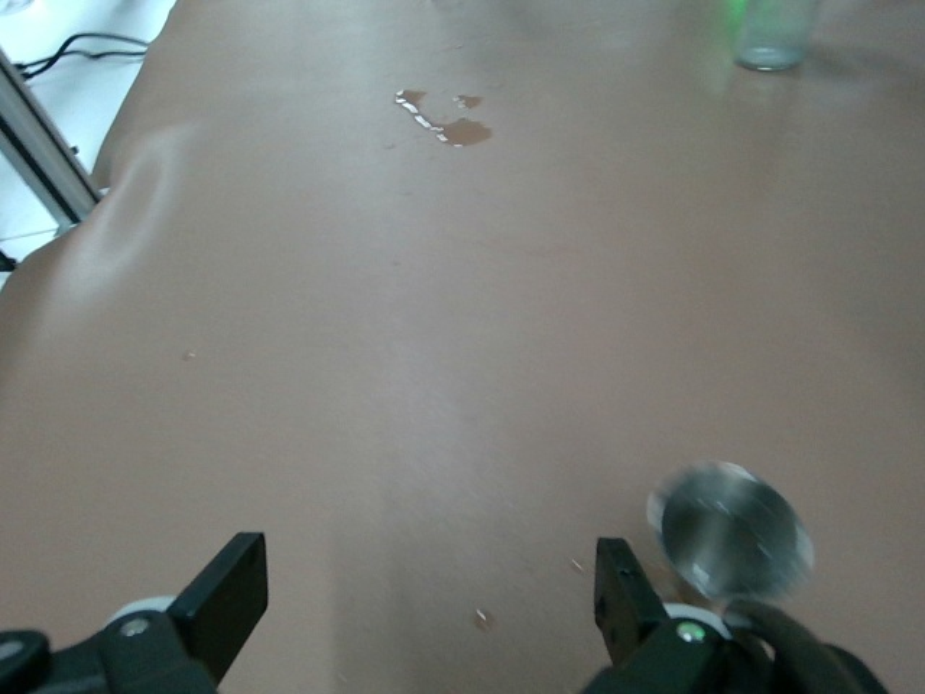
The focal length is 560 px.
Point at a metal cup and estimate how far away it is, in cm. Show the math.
Position in the image: (732, 528)
Opposite edges: (683, 579), (774, 488)
Size in the image = √((774 − 683)² + (579 − 488)²) = 129 px
True size ≈ 5.1 cm
Distance = focal length × true size / size in the image = 560 × 5.1 / 129 = 22.1 cm
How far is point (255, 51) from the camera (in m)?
0.84
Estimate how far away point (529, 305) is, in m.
0.43
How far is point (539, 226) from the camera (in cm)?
48.9
